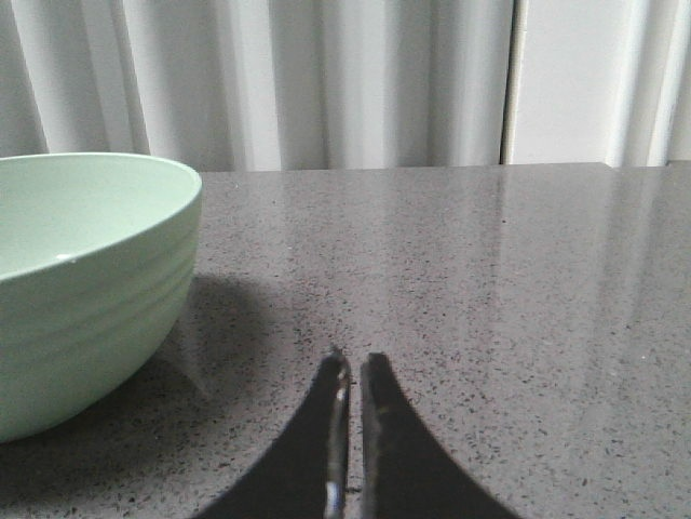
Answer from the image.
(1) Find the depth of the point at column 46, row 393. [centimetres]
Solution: Roughly 19.7 centimetres from the viewpoint.
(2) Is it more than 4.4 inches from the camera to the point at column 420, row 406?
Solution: yep
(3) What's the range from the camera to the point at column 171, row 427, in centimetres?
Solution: Close to 24.1 centimetres.
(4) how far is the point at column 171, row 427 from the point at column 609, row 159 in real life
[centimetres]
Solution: Just about 58.3 centimetres.
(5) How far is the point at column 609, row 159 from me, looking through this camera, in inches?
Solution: It's about 24.9 inches away.
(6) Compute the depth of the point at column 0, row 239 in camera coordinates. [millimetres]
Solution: 325 millimetres.
